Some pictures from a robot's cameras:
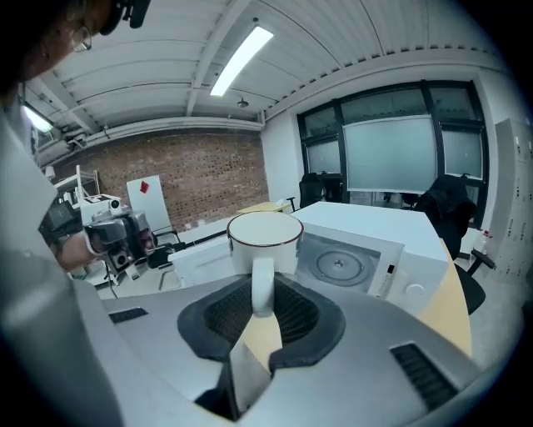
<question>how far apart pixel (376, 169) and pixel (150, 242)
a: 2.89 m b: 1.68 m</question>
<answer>a</answer>
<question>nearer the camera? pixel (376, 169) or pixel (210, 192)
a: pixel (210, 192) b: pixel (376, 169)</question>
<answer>b</answer>
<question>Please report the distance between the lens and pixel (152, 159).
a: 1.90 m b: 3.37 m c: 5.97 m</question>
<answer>a</answer>
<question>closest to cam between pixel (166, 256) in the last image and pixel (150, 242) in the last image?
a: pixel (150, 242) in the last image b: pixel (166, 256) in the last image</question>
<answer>a</answer>
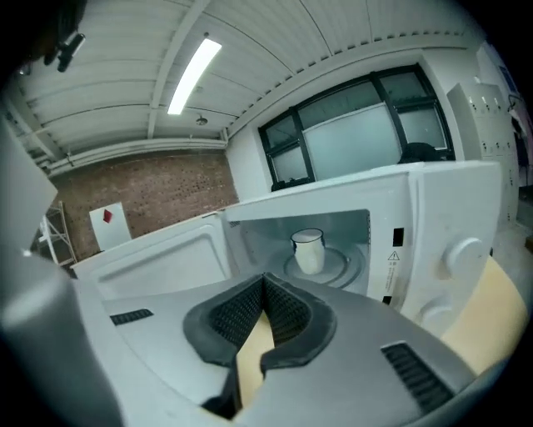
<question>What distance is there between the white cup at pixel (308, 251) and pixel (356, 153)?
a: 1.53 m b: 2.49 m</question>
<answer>b</answer>
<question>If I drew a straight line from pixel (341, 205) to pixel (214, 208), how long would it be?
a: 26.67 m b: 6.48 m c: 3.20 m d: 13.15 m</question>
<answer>c</answer>
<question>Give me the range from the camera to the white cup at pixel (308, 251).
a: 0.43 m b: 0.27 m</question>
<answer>b</answer>
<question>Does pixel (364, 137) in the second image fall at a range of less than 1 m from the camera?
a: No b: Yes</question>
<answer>a</answer>
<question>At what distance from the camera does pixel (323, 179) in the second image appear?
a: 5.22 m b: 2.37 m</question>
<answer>b</answer>
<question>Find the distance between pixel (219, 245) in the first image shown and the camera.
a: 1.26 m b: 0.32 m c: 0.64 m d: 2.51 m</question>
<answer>b</answer>
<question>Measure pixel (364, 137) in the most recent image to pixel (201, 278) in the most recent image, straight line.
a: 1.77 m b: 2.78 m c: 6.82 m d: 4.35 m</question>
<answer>b</answer>
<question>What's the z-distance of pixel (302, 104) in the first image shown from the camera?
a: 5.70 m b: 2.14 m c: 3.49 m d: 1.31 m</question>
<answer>b</answer>
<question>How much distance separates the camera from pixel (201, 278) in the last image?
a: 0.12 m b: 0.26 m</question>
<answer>b</answer>
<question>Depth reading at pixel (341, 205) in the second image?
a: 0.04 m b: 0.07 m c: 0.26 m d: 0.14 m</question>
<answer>d</answer>
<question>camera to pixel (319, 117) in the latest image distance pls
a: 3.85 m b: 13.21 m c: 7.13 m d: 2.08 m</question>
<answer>d</answer>
